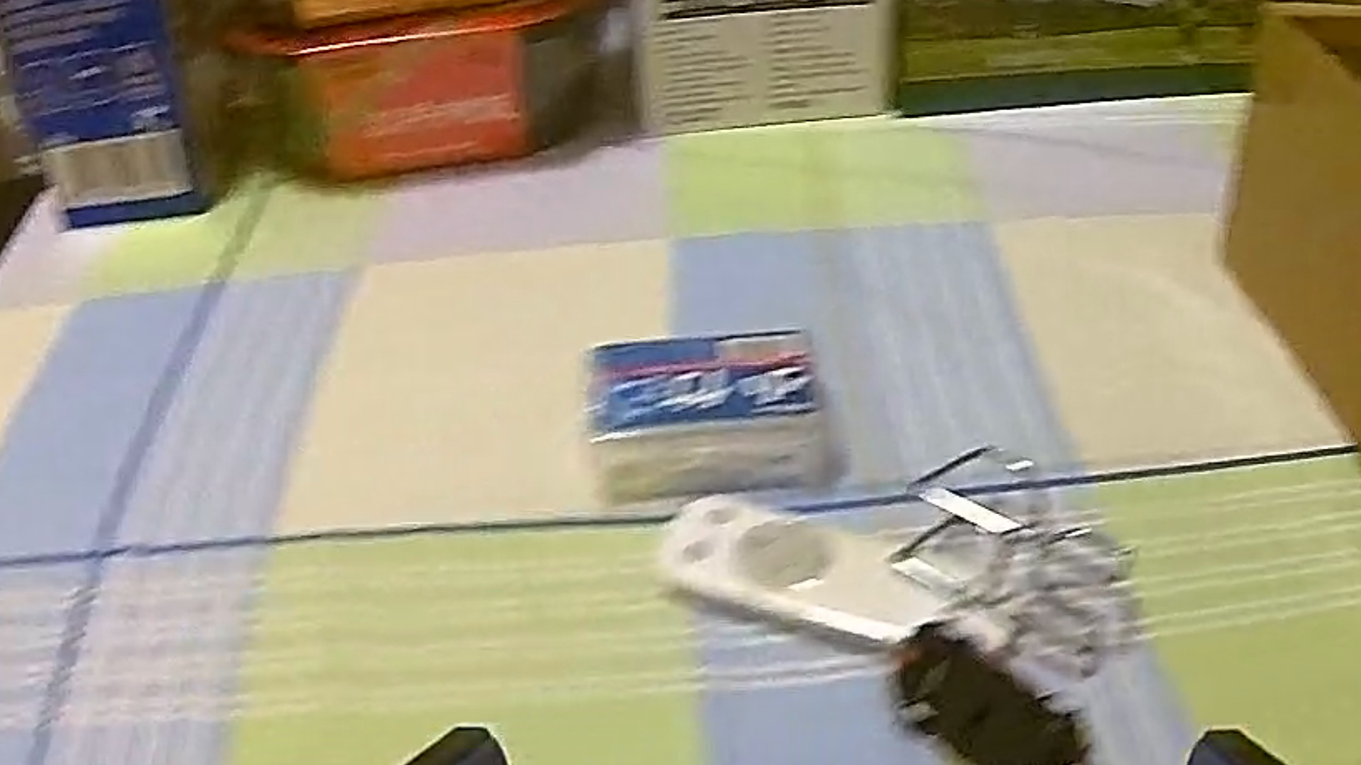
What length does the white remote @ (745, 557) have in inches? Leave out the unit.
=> 3.7
